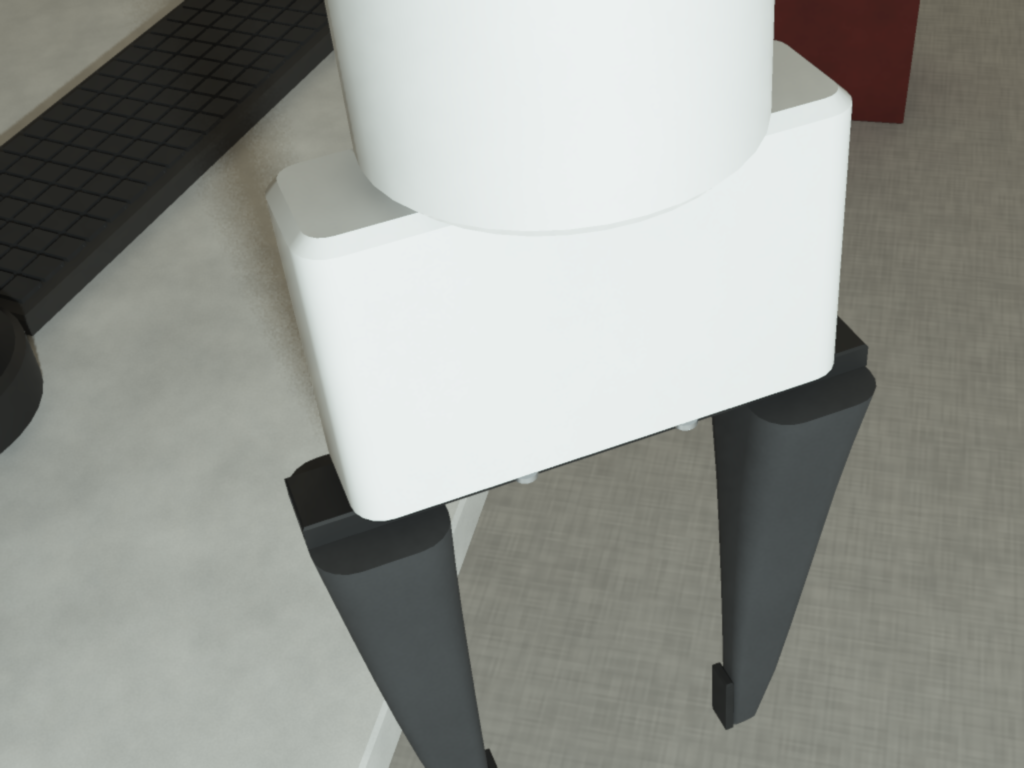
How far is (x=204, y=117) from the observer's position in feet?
2.740

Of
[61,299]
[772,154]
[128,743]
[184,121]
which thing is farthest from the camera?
[184,121]

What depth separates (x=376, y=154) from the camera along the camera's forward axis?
21.2 centimetres

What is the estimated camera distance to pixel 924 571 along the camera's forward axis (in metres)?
1.333

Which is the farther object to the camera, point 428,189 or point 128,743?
point 128,743

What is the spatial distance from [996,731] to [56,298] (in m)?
0.895

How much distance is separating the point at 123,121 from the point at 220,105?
6.0 cm

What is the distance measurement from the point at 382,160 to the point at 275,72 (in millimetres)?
697

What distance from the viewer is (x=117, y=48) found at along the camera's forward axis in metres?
0.945

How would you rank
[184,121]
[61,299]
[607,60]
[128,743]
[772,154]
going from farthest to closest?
[184,121], [61,299], [128,743], [772,154], [607,60]

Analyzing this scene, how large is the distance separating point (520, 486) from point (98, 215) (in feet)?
2.500

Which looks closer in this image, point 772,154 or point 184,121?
point 772,154

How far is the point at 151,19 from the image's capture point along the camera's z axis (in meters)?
0.974

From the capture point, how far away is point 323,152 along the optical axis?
827 millimetres

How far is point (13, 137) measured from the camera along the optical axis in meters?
0.841

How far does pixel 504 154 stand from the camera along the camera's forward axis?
0.196 meters

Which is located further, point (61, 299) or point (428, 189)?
point (61, 299)

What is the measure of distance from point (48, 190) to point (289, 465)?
10.76 inches

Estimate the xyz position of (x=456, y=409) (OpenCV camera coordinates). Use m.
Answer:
(-0.010, 0.005, 0.240)

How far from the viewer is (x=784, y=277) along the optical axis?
250 mm

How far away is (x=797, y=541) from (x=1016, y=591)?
1.098m

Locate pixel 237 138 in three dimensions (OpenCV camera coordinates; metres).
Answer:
(-0.170, -0.152, 0.839)

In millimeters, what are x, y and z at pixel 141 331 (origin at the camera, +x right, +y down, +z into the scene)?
(-195, -28, 713)
